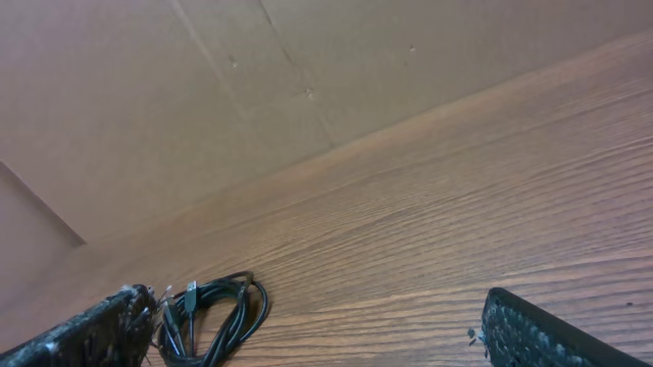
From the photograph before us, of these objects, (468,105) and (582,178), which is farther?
(468,105)

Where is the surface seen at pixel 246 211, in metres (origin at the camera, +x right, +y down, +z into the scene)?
(-0.140, 0.054, 0.604)

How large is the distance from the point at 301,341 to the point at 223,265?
221 millimetres

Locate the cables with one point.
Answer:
[216,316]

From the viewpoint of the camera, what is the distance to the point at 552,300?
23.4 cm

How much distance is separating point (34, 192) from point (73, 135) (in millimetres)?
281

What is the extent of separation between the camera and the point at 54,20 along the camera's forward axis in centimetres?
61.2

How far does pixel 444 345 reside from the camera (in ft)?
0.81

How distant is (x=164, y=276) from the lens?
0.55 metres

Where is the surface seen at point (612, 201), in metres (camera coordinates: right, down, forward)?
(0.242, 0.016, 0.274)

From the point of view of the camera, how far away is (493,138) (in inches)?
16.83

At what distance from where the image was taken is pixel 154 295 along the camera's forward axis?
20.18 inches

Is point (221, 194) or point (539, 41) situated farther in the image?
point (221, 194)

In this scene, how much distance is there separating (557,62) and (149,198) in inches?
34.68

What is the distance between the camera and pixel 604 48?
475mm

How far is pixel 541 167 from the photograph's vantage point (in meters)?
0.34

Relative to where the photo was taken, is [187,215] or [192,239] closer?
[192,239]

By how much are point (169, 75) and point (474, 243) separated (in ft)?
1.98
